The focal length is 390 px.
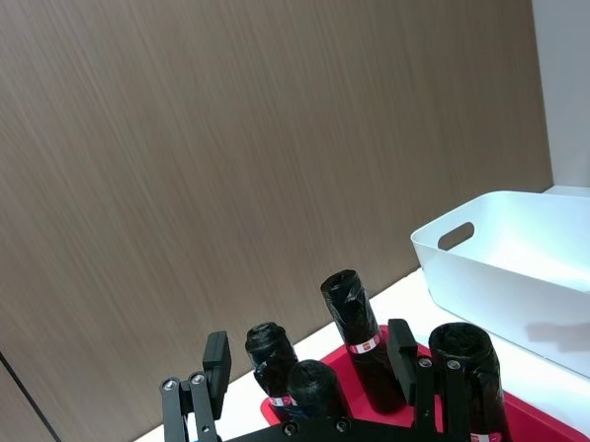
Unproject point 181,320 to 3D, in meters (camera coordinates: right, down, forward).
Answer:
(-0.153, 0.133, 0.525)

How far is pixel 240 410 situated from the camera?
516 millimetres

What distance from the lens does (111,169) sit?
0.46 meters

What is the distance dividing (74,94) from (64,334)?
28.3 cm

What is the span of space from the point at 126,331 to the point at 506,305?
1.516ft

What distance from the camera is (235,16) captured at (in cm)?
49.7

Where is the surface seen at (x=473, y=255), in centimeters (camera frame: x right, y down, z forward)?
(28.8, 5.5, 62.7)

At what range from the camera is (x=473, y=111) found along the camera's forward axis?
2.306 feet

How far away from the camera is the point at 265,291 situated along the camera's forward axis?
57.5 centimetres

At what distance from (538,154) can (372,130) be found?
420 millimetres

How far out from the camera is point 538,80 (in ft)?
2.49

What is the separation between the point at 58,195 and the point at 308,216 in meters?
0.33

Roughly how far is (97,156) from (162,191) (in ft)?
0.28

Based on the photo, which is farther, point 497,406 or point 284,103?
point 284,103

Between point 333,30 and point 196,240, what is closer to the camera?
point 196,240

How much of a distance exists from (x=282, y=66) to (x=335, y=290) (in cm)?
32.2

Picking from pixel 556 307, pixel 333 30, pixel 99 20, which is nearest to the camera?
pixel 556 307

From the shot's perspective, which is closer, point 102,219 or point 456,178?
point 102,219

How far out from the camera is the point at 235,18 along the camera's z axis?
19.58 inches

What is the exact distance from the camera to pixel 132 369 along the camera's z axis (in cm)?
50.5

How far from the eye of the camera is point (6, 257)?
16.77 inches

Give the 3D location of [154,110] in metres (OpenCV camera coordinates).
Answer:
(-0.172, -0.137, 0.472)

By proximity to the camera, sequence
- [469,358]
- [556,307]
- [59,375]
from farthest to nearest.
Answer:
[59,375], [556,307], [469,358]
